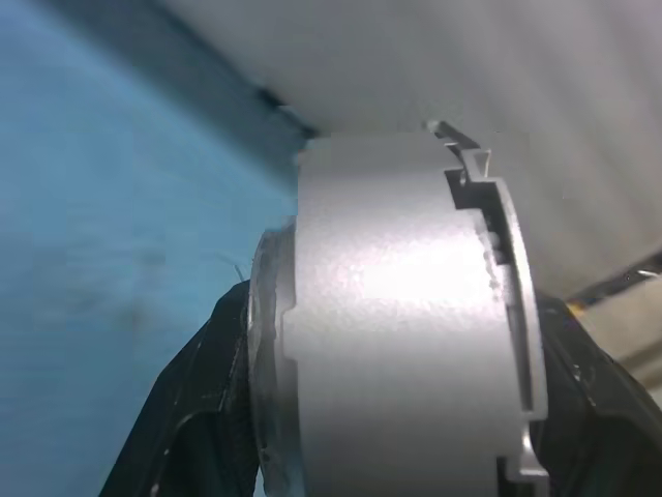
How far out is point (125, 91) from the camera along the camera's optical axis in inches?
11.90

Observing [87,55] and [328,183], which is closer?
[328,183]

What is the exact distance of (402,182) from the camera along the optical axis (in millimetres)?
72

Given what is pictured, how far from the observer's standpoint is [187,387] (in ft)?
0.212

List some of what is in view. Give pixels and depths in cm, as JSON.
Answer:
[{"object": "lid", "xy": [521, 342], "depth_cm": 6.5}, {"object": "housing", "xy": [393, 311], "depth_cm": 6.2}]

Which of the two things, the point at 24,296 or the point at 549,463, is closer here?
the point at 549,463

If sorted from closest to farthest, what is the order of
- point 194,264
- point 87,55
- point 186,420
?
point 186,420 < point 194,264 < point 87,55

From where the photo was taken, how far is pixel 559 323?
7.4 cm

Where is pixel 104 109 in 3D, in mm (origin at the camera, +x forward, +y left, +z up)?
(268, 152, 95)

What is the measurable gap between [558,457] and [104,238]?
0.203m

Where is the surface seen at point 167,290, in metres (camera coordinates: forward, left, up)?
(0.205, 0.084, -0.020)

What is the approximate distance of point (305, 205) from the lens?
7.1 cm

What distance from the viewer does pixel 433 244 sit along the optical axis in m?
0.066

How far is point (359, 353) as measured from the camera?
2.34 inches

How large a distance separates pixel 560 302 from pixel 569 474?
30mm

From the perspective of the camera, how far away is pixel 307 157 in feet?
0.259
